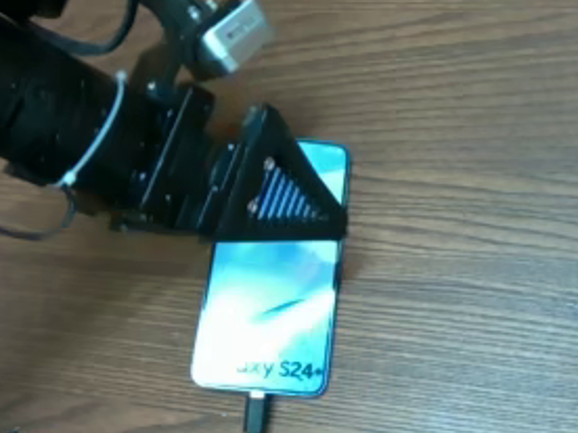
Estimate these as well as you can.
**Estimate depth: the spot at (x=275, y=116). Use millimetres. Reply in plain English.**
The distance from the camera to the spot at (x=275, y=116) is 317 mm.

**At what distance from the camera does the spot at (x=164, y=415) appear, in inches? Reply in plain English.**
The z-distance from the camera to the spot at (x=164, y=415) is 16.3 in.

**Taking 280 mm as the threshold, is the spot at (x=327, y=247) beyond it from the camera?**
yes

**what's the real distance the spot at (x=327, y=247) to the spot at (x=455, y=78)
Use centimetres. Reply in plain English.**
The estimated distance from the spot at (x=455, y=78) to the spot at (x=327, y=247) is 14.2 cm.

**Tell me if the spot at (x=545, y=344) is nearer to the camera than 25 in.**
yes

